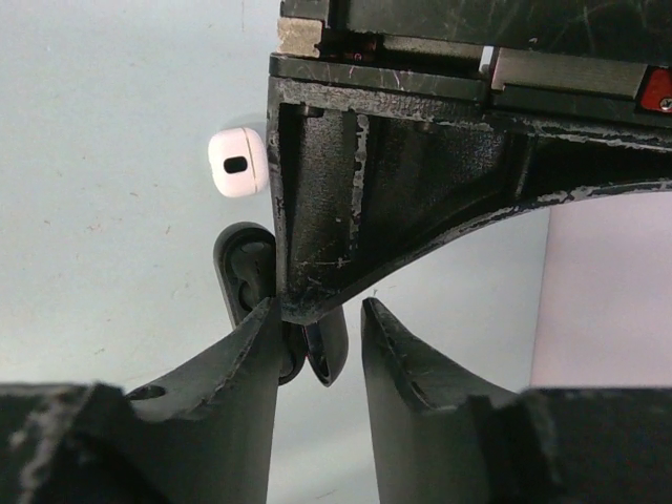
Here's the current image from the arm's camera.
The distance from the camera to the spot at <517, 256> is 56.1cm.
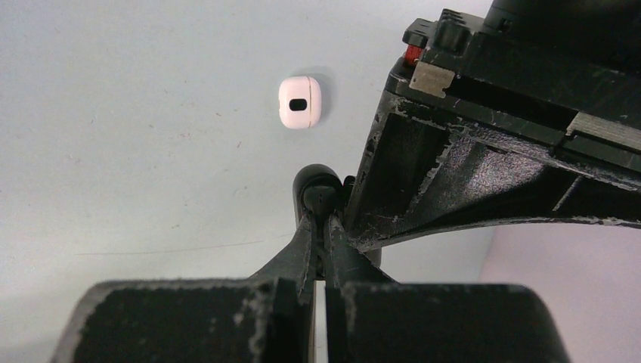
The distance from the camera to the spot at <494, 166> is 10.4cm.
